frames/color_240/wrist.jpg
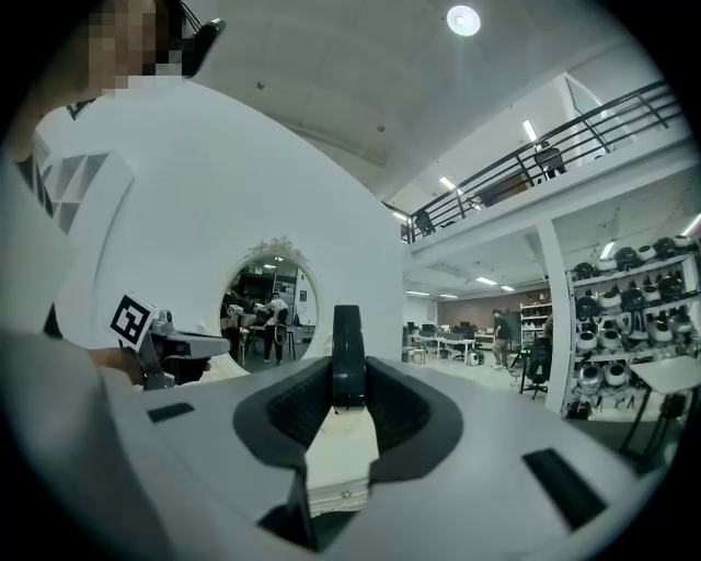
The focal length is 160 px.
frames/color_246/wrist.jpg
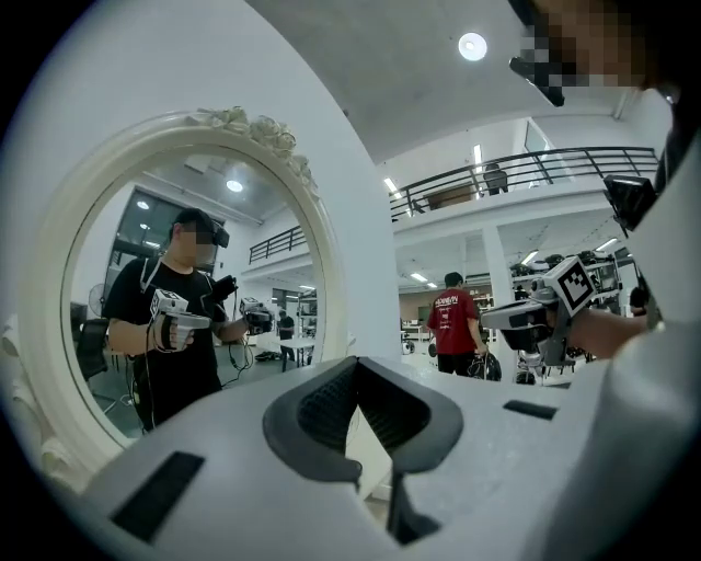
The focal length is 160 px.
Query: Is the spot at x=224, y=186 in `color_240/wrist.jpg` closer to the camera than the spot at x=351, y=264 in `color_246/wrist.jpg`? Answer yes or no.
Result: No.
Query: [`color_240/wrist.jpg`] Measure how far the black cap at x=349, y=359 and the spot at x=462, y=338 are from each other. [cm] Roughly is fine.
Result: Approx. 627 cm.
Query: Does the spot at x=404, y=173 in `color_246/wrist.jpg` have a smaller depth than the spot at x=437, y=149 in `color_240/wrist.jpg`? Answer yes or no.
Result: No.
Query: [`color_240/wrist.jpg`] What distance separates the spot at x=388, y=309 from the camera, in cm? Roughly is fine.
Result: Approx. 104 cm.
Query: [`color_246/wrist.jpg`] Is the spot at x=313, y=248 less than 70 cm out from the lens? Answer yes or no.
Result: Yes.
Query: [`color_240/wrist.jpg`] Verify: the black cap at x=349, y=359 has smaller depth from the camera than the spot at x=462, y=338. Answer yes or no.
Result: Yes.
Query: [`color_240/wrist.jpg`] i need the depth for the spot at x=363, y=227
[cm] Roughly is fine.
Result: Approx. 105 cm.
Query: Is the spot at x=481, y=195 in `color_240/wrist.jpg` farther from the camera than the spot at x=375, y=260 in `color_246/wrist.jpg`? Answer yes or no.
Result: Yes.
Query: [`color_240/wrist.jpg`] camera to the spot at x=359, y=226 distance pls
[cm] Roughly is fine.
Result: Approx. 103 cm.
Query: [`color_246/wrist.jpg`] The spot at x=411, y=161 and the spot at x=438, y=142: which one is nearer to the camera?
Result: The spot at x=438, y=142.
